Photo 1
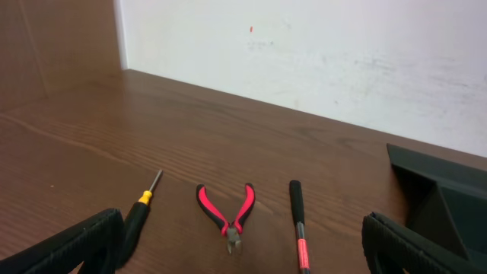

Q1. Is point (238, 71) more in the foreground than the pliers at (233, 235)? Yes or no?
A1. no

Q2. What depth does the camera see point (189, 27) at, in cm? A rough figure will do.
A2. 60 cm

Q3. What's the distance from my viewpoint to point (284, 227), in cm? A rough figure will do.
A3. 31 cm

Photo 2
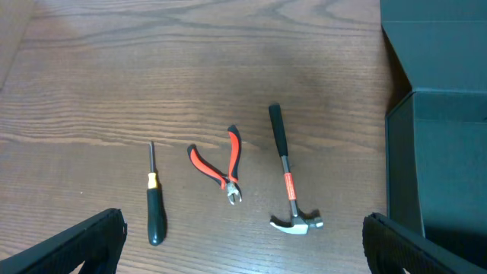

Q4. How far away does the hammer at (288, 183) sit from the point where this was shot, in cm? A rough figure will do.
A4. 33 cm

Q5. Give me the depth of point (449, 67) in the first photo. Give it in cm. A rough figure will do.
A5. 48 cm

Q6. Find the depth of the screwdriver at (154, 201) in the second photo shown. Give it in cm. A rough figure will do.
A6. 35 cm

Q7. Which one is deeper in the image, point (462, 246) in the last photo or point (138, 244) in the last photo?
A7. point (138, 244) in the last photo

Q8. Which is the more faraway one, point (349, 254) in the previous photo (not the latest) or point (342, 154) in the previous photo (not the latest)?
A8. point (342, 154) in the previous photo (not the latest)

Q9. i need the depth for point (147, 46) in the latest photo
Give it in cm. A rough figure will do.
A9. 45 cm

